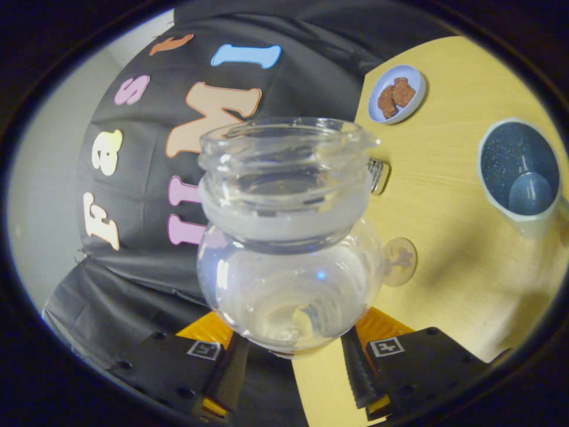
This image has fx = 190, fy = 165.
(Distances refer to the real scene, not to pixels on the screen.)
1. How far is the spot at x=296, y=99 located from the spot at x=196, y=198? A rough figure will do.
0.56 metres or so.
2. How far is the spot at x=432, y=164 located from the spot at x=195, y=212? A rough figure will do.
0.75 metres or so.
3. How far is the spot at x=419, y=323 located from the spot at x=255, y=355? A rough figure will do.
0.75 metres or so.
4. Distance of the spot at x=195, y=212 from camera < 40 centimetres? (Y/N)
N
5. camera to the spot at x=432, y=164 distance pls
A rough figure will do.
Approximately 0.23 metres.
